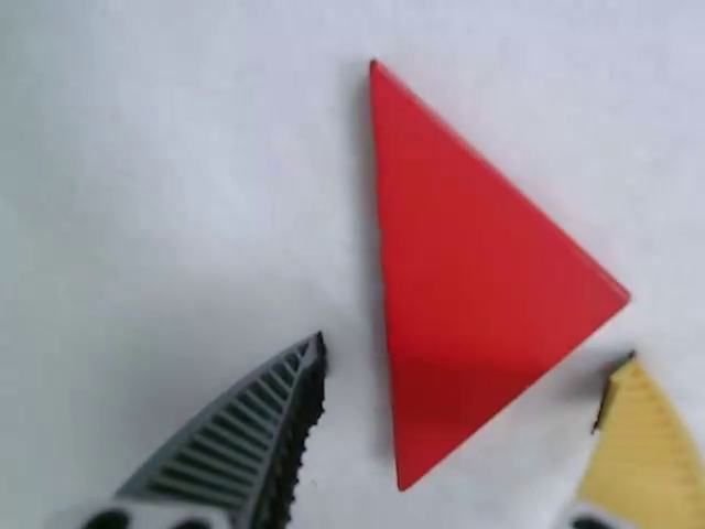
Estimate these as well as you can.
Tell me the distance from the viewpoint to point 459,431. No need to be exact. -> 11 centimetres
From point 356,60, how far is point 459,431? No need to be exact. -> 8 centimetres
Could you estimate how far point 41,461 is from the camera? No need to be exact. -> 13 centimetres
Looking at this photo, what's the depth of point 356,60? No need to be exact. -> 9 centimetres
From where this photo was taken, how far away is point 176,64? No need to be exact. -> 10 centimetres
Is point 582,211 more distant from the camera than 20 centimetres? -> no
